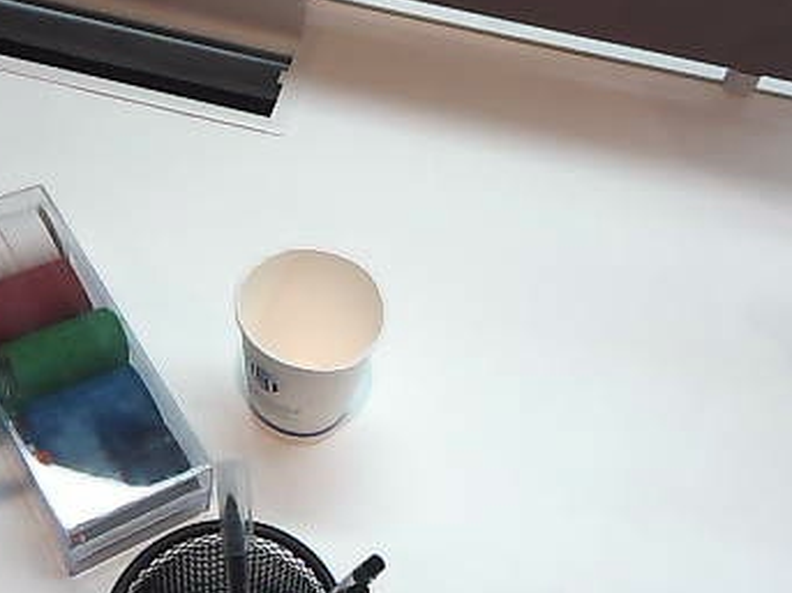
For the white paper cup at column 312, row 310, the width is 6.1 centimeters.
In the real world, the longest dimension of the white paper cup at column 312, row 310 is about 9.5 centimeters.
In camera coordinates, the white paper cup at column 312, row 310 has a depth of 50.6 centimeters.
